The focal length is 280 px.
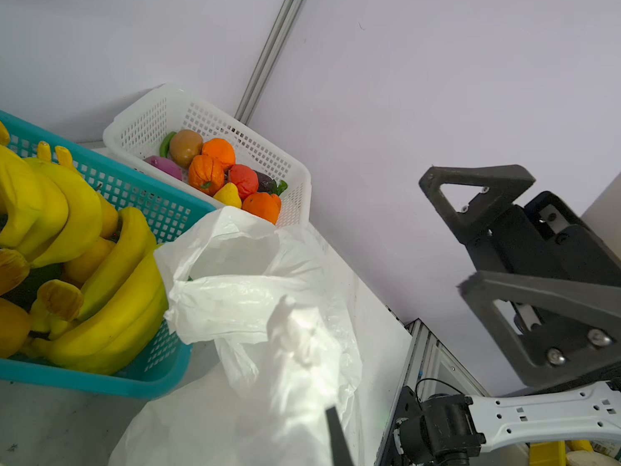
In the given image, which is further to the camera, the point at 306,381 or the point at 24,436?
the point at 24,436

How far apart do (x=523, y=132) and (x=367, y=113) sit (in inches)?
12.23

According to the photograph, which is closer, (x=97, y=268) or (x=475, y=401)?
(x=97, y=268)

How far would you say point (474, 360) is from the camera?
733mm

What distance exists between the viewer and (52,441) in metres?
0.285

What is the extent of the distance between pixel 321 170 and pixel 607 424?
662mm

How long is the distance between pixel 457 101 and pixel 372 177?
0.229 meters

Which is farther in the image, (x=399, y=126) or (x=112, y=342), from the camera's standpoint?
(x=399, y=126)

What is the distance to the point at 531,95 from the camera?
50.6 centimetres

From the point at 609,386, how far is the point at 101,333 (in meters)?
0.641

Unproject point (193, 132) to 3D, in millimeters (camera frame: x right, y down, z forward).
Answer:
(-246, -198, 599)

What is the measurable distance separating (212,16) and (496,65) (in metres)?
0.539

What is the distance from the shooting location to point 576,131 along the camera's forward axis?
1.616 feet

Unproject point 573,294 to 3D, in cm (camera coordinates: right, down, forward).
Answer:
(12.0, 2.6, 12.7)

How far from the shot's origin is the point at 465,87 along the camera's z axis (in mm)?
551

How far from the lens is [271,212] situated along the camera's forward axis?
0.569m

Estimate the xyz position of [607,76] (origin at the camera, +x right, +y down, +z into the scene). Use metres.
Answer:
(0.482, -0.237, 0.454)

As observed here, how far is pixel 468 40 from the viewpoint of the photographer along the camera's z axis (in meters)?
0.525

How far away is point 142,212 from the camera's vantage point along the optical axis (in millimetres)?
425

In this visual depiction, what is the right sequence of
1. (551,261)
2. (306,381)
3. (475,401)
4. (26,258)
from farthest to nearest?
(475,401)
(26,258)
(551,261)
(306,381)

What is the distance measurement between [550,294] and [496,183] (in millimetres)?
100

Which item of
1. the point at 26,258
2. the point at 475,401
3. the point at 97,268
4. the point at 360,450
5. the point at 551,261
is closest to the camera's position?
the point at 551,261

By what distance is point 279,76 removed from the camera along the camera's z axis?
731 mm
